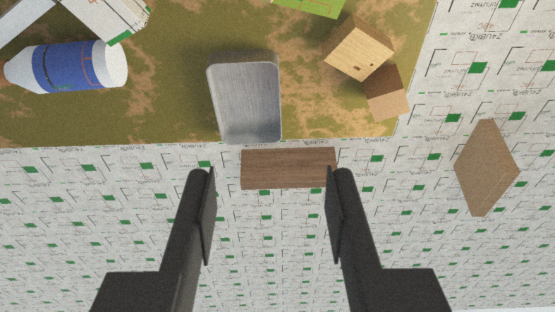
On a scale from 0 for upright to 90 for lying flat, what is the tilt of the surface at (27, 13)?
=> 90°.
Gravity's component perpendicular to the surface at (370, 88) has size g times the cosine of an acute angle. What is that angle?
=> 90°.
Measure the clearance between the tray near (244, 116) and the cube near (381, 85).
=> 10.8 cm.
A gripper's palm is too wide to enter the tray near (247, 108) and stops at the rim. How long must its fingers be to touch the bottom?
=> 2.2 cm.
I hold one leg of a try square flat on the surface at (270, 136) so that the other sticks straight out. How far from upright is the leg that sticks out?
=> 90°.
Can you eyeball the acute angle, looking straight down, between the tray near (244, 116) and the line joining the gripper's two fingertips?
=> 87°.
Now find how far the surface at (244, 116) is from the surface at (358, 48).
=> 20.1 cm.
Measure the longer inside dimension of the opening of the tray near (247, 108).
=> 15.3 cm.
